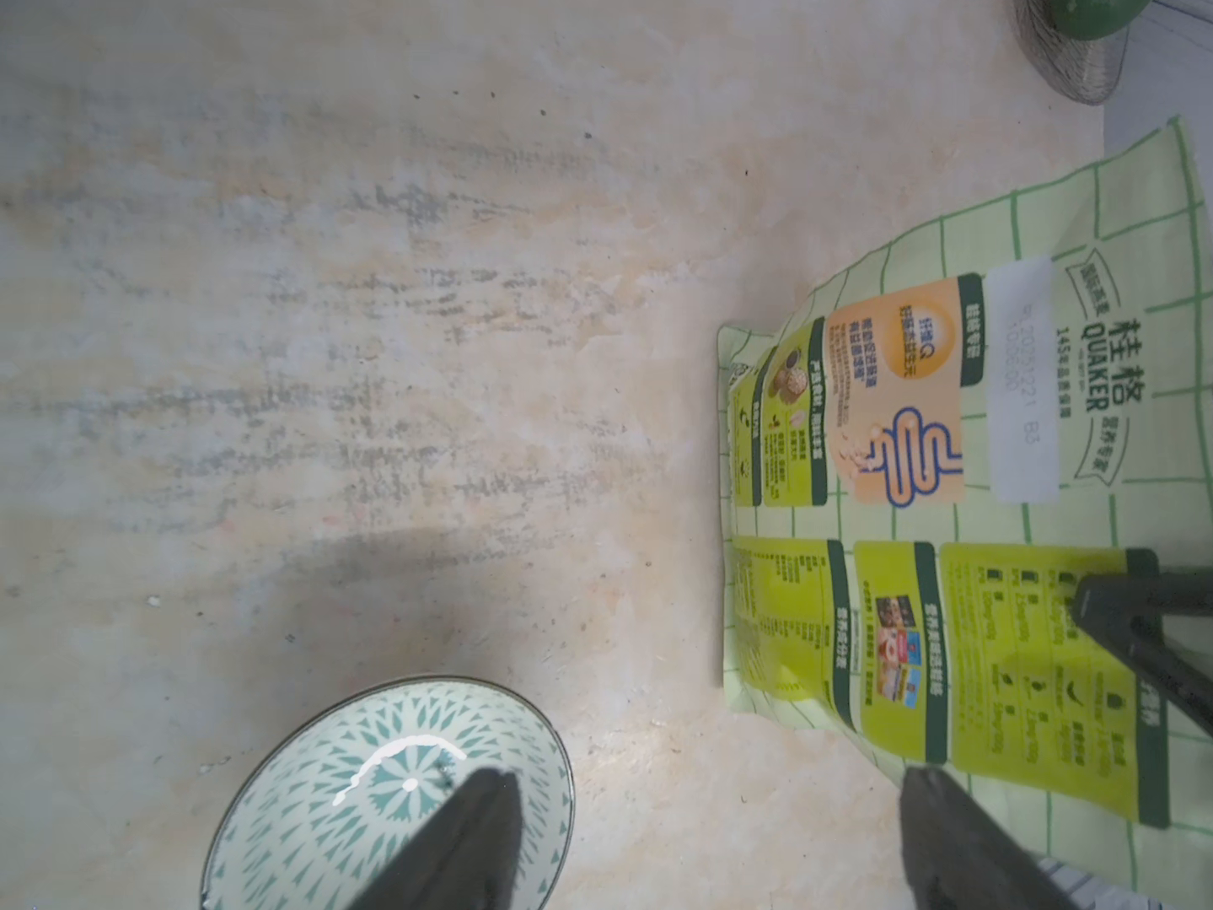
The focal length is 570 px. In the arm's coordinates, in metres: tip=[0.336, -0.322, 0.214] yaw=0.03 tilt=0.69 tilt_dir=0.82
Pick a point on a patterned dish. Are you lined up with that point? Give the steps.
Patterned dish: at (349, 785)
Going straight down, the gripper lands at: (479, 580)
Offset right in the picture: about -0.053 m
Offset up in the picture: about -0.070 m
Picture right, in the arm's axes = (cos(yaw), sin(yaw)) = (cos(0.03), sin(0.03)) = (1.000, 0.030)
Picture up, in the arm's axes = (-sin(yaw), cos(yaw)) = (-0.030, 1.000)
Move = offset right * picture right + offset up * picture up = -0.053 * (1.000, 0.030) + (-0.070) * (-0.030, 1.000) = (-0.051, -0.072) m
Goal = tip + move = (0.336, -0.322) + (-0.051, -0.072) = (0.285, -0.394) m
Length of the move = sqrt((-0.051)^2 + (-0.072)^2) = 0.088 m
Lined up (within 0.02 m)? 0.088 >= 0.02, so no
